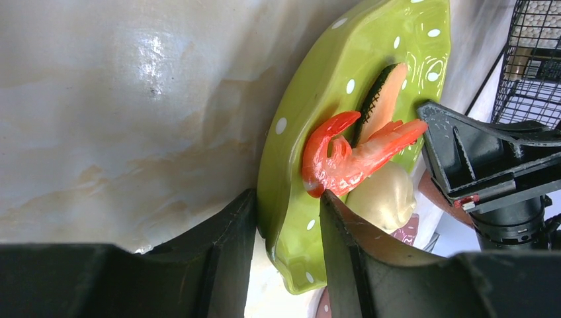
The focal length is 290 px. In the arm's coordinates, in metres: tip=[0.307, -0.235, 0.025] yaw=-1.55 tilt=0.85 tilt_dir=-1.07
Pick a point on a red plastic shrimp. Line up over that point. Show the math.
Red plastic shrimp: at (335, 172)
Going straight down, the gripper lands at: (285, 196)
Offset right in the image ≈ 0.019 m
Offset up in the image ≈ 0.014 m
Image right, in the arm's axes = (cos(yaw), sin(yaw)) = (cos(-1.55), sin(-1.55)) = (0.021, -1.000)
Image up, in the arm's axes = (-sin(yaw), cos(yaw)) = (1.000, 0.021)
Move = offset right · image right + offset up · image up = 0.019 · (0.021, -1.000) + 0.014 · (1.000, 0.021) = (0.014, -0.019) m
New position = tip + move = (0.307, -0.235) + (0.014, -0.019) = (0.321, -0.254) m
Length of the move = √(0.014² + (-0.019)²) = 0.024 m
Lined up already (within 0.02 m)? 0.024 ≥ 0.02, so no
